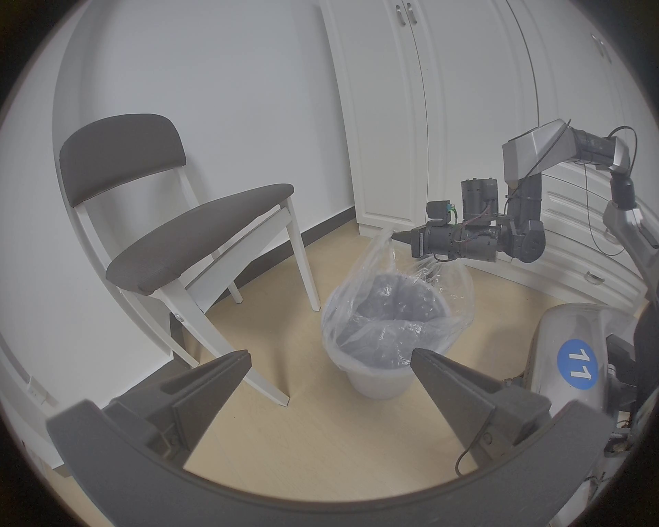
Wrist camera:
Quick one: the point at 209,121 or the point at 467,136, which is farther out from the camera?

The point at 209,121

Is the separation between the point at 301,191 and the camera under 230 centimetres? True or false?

True

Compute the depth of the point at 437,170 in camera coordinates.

57.4 centimetres

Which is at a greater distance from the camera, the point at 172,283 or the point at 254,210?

The point at 254,210

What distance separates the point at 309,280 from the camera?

56.5 centimetres

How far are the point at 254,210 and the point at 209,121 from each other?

63.9 centimetres

